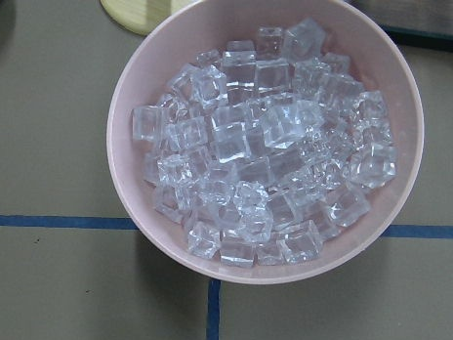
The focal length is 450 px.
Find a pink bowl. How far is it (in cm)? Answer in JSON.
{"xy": [207, 23], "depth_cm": 32.8}
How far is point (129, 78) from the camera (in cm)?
31.6
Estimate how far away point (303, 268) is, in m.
0.293
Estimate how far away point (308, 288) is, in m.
0.371
